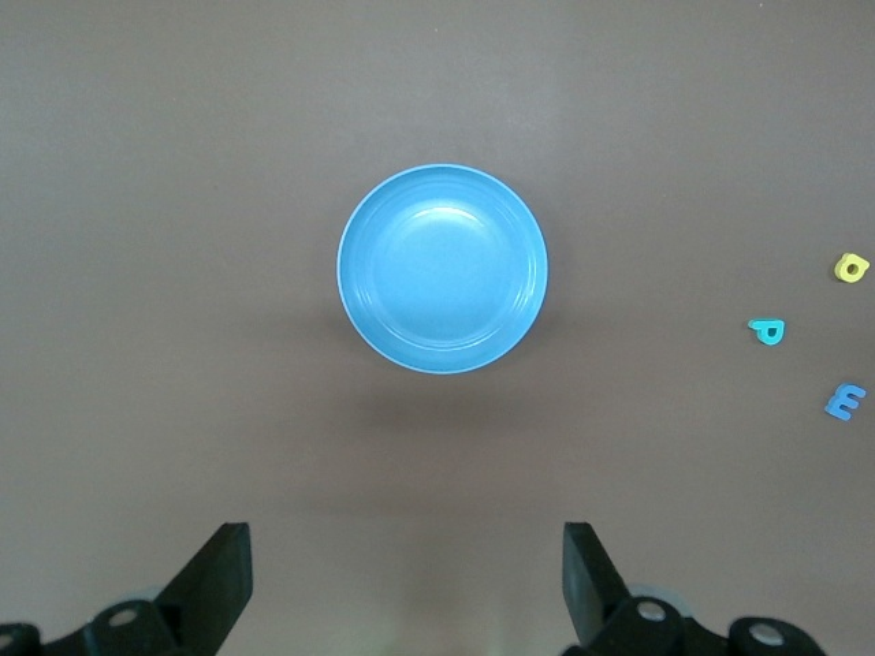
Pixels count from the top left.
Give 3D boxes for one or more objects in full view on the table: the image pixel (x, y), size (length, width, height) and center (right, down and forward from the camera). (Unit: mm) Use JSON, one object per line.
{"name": "blue plate", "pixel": [442, 268], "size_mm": [193, 192, 21], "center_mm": [5, -55, 512]}

